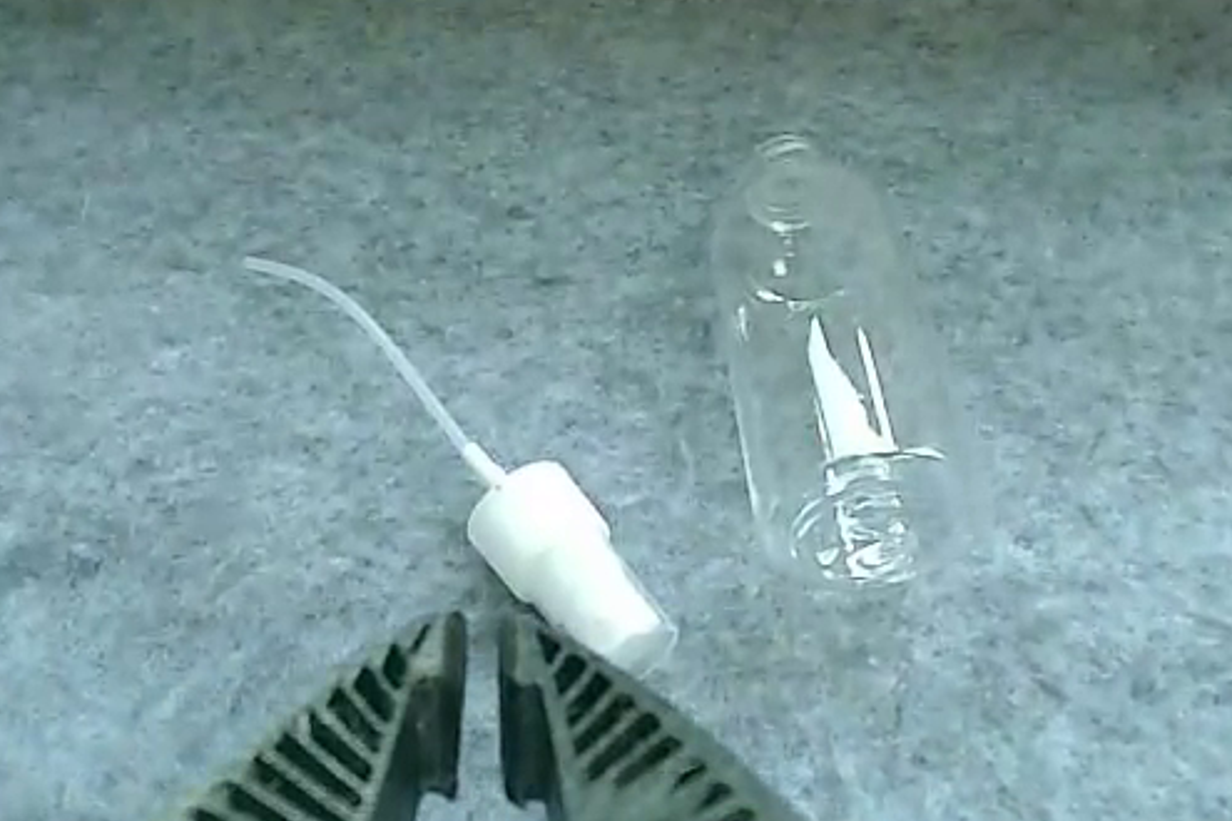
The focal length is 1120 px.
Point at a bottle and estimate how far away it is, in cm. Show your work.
Pixel: (854, 439)
Opposite edges: (731, 379), (936, 343)
Span in the image = sqrt((936 - 731)^2 + (379 - 343)^2) = 208 px
Real span ≈ 4.9 cm
Depth = focal length * real span / span in the image = 1120 * 4.9 / 208 = 26.4 cm
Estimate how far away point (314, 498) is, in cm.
23.4
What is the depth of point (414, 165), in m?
0.307
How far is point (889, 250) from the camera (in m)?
0.277
